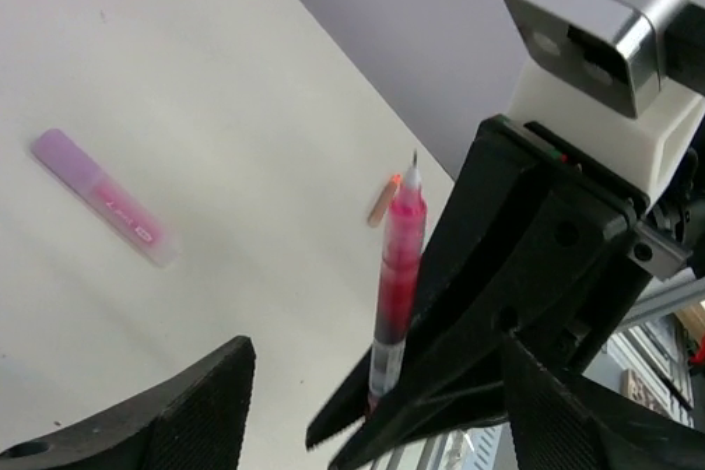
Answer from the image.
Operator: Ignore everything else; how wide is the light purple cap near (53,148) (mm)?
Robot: 25 mm
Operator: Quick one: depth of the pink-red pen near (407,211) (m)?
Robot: 0.124 m
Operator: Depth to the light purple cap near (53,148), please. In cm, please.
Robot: 36.8 cm
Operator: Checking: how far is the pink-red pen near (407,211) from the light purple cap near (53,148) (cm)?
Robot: 34.1 cm
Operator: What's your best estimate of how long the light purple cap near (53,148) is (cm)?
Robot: 4.7 cm
